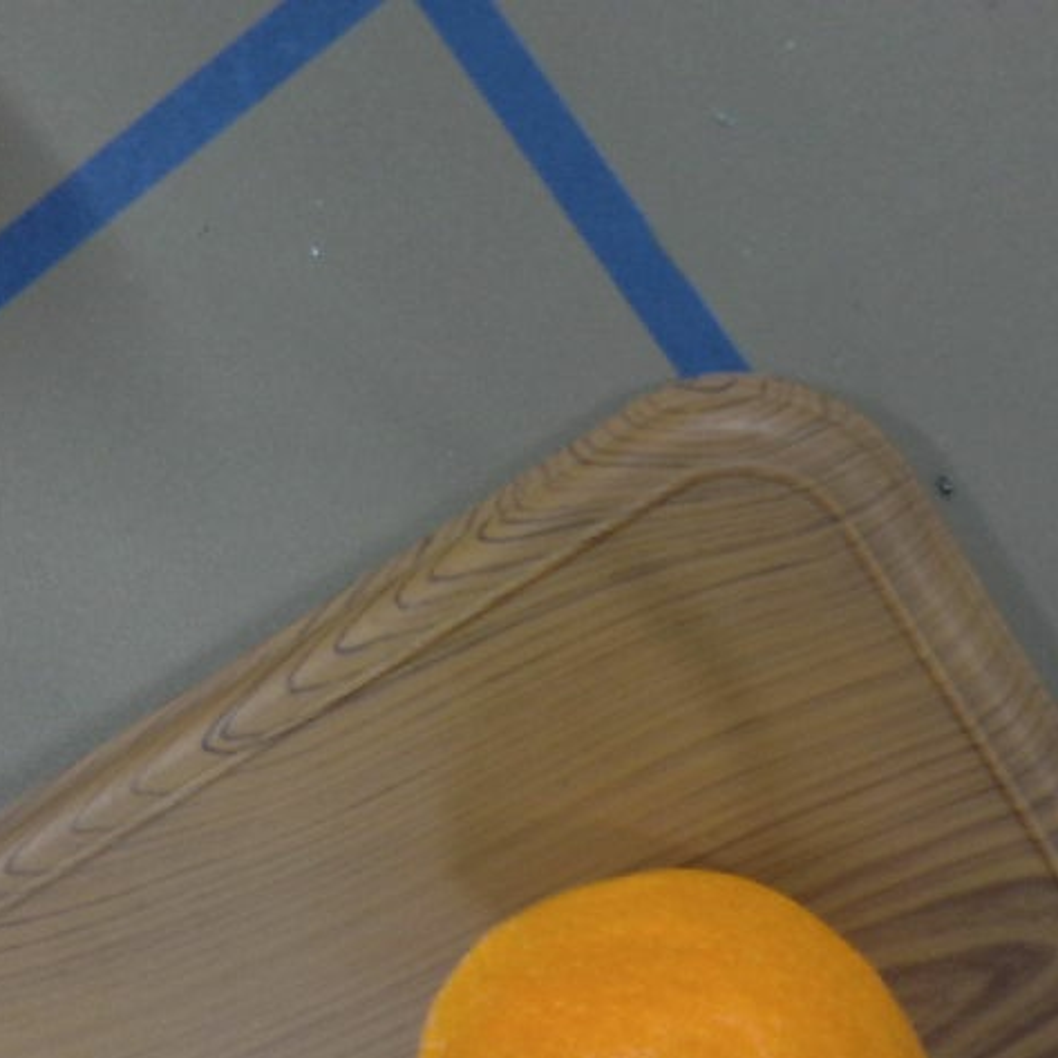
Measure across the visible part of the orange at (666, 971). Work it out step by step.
Real size ≈ 5.7 cm
Opposite edges: (455, 971), (875, 971)
Size in the image = 875 − 455 = 420 px
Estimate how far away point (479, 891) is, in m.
0.166
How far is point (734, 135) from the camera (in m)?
0.166
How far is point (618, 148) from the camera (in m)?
0.167
